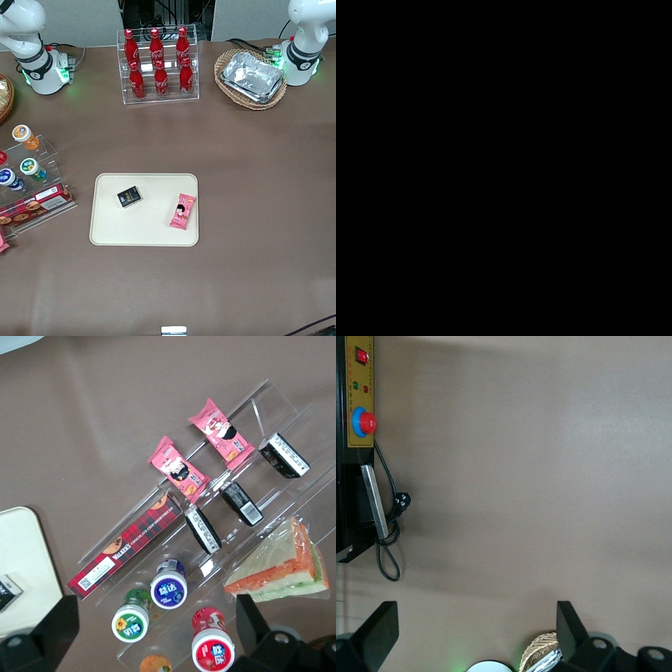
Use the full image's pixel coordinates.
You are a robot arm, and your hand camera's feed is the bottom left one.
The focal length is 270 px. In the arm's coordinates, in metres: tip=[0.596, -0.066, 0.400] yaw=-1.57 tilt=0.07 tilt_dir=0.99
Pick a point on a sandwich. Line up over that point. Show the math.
Sandwich: pixel (282, 567)
Where the gripper would land: (184, 514)
Error right in the picture ≈ 0.126 m
Error up in the picture ≈ -0.040 m
Picture right, in the arm's axes = (cos(yaw), sin(yaw)) = (cos(-1.57), sin(-1.57)) = (0.001, -1.000)
Picture up, in the arm's axes = (-sin(yaw), cos(yaw)) = (1.000, 0.001)
Move = error right × picture right + error up × picture up = 0.126 × (0.001, -1.000) + (-0.040) × (1.000, 0.001) = (-0.040, -0.126) m
Goal = tip + move = (0.596, -0.066) + (-0.040, -0.126) = (0.556, -0.192) m
Distance to move = √((-0.040)² + (-0.126)²) = 0.132 m
Lined up before moving (within 0.02 m)? 0.132 ≥ 0.02, so no
